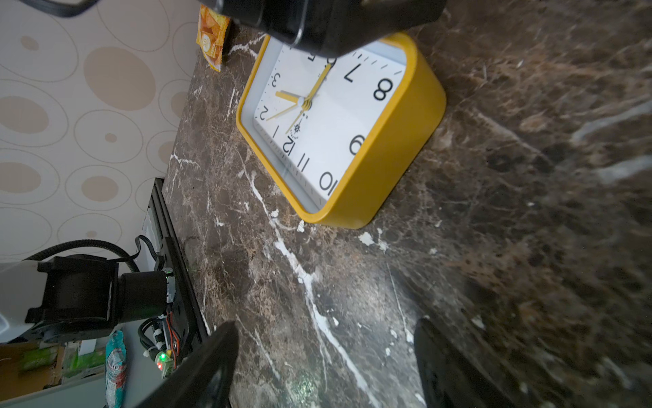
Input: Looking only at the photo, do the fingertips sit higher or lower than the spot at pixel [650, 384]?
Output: higher
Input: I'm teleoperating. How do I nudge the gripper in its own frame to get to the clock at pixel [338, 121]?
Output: right 0.8 cm, up 6.5 cm, forward 9.6 cm
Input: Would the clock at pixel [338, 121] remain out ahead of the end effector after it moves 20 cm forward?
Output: no
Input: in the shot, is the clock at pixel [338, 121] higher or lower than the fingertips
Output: higher
